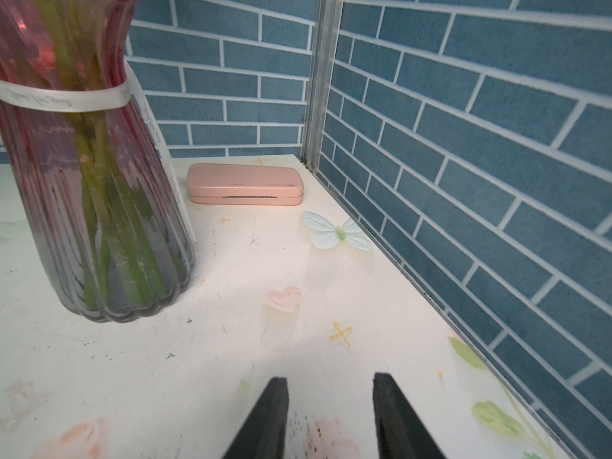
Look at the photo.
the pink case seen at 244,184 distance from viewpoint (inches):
15.5
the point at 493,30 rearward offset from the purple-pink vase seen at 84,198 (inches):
2.7
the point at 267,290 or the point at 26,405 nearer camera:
point at 26,405
